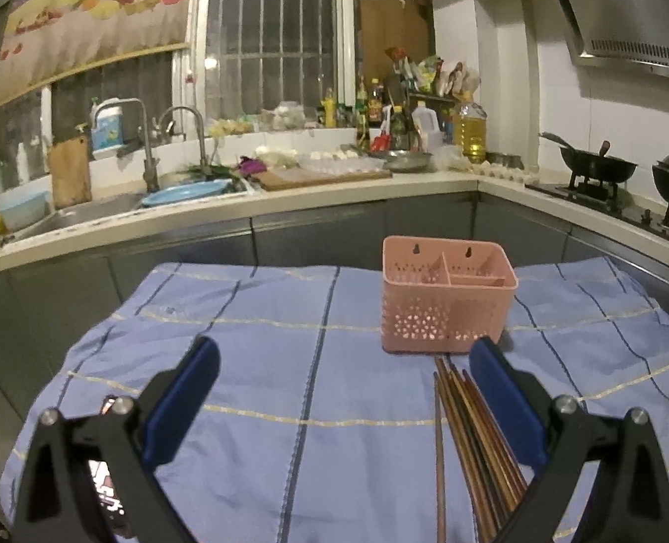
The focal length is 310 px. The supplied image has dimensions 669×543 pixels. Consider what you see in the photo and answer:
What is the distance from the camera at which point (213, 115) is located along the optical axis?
1174 millimetres

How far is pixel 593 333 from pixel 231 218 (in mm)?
773

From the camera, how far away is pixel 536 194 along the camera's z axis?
76.8cm

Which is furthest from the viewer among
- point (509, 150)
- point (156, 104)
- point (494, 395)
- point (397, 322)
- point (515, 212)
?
point (509, 150)

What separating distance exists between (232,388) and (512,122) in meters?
1.495

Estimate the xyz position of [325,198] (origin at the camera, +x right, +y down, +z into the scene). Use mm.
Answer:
(-23, -186, 766)

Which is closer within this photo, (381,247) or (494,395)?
(494,395)

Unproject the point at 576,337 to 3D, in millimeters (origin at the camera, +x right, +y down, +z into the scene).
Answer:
(374, 107, 358)

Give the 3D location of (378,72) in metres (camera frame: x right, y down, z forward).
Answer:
(0.208, -0.958, 1.248)

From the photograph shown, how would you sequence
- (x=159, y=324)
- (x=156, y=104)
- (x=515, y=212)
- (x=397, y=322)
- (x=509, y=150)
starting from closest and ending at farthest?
(x=397, y=322), (x=159, y=324), (x=515, y=212), (x=156, y=104), (x=509, y=150)

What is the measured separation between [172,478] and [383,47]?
1.683 metres

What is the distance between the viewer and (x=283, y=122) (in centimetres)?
114.1

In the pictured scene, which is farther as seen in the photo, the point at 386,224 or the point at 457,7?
the point at 457,7

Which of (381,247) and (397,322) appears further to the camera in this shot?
(381,247)

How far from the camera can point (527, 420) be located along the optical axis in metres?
0.064

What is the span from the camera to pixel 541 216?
0.746 m

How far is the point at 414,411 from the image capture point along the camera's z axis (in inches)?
11.59

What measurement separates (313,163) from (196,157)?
48.5cm

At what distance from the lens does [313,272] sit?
0.567 metres

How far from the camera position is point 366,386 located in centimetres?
32.9

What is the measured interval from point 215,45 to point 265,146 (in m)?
0.635

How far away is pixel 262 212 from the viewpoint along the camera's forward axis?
0.716 metres

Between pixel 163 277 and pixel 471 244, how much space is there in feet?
1.804
